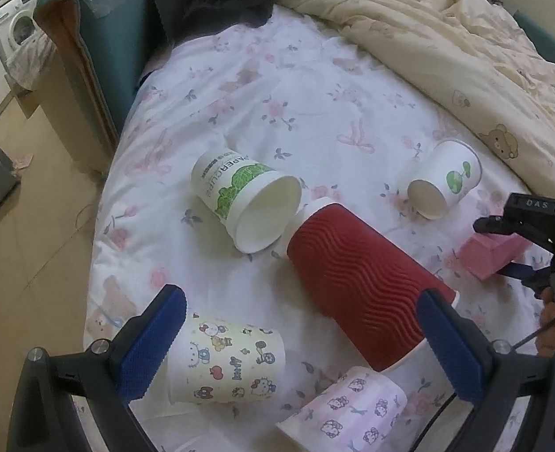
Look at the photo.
the cartoon-print cup at (x=228, y=361) camera distance	14.3 centimetres.
distance from the floral bed sheet at (x=298, y=103) to the red ribbed cup at (x=355, y=275)	25.5 centimetres.
depth to the pink-print cup at (x=352, y=418)	12.9 centimetres.
depth order the cream duvet at (x=475, y=50) vs the green-print paper cup at (x=245, y=201) - farther	The cream duvet.
the floral bed sheet at (x=298, y=103) range from camera	33.3 centimetres.
depth excess of pixel (x=405, y=92) over the white paper cup at (x=444, y=185)	14.7 centimetres.
true distance the green-print paper cup at (x=245, y=201) to the cartoon-print cup at (x=228, y=361)	10.9 centimetres.
true distance the pink-print cup at (x=352, y=418) to the white paper cup at (x=444, y=185)	22.3 centimetres.
